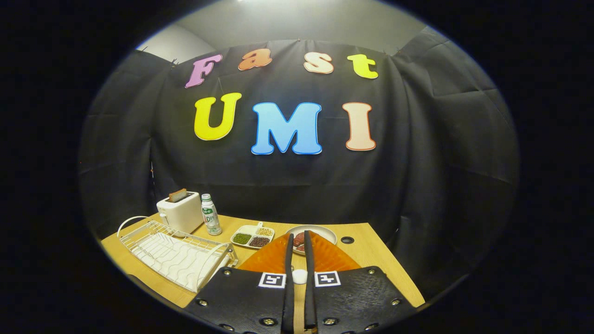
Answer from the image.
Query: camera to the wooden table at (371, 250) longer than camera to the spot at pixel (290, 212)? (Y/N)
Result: N.
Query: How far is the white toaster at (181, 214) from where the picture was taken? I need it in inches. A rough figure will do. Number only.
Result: 16
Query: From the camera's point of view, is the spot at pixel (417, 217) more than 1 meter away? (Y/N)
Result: N.
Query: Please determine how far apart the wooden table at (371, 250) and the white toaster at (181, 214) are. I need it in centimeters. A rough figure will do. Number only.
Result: 71
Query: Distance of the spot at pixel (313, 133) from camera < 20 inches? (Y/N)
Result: N.
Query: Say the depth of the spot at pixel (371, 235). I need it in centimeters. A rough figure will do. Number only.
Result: 54
